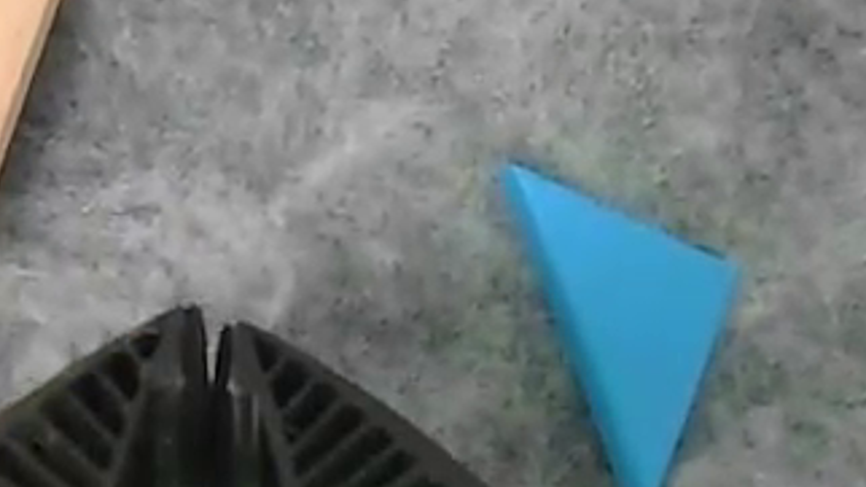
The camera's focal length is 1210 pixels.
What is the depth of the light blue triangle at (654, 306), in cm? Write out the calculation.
True size: about 2.5 cm
Opposite edges: (563, 342), (738, 273)
Size in pixels = sqrt((738 - 563)^2 + (342 - 273)^2) = 188 px
Depth = focal length * true size / size in pixels = 1210 * 2.5 / 188 = 16.1 cm
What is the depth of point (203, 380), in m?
0.13
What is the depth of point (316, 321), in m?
0.16
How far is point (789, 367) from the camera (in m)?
0.17
